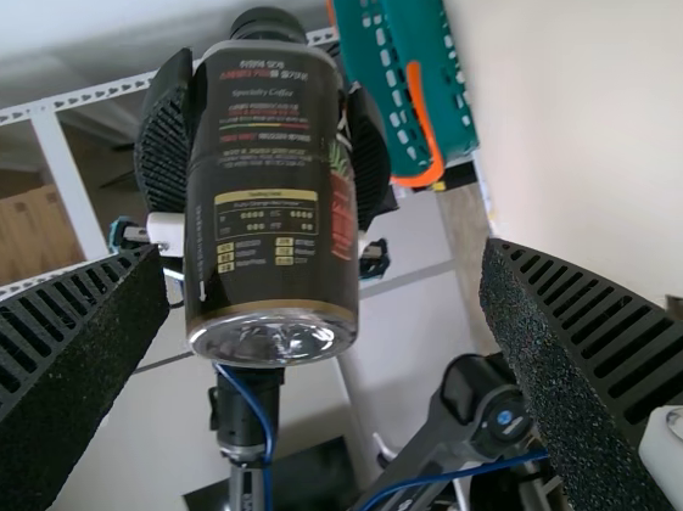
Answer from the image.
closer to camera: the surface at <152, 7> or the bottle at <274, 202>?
the bottle at <274, 202>
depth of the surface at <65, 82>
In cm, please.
about 125.4 cm
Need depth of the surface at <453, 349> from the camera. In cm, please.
about 295.2 cm
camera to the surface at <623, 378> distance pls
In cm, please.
about 7.0 cm
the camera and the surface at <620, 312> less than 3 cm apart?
no
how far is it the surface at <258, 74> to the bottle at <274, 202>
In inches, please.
about 2.2 in
